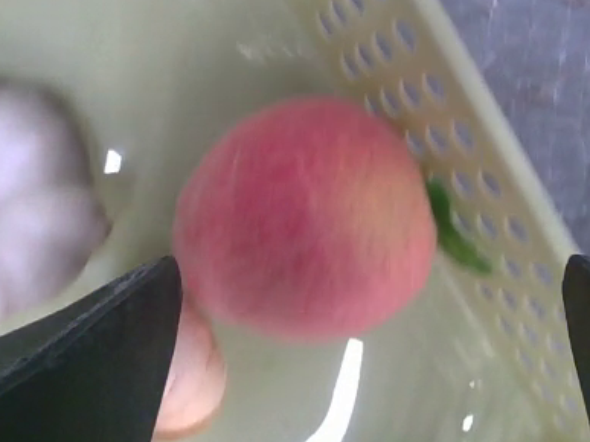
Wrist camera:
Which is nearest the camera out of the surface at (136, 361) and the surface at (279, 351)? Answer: surface at (136, 361)
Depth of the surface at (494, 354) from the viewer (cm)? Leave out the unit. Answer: 24.4
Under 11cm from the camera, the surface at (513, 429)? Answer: No
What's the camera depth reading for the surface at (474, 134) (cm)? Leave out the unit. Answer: 15.9
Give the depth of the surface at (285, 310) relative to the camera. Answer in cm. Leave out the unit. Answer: 17.7
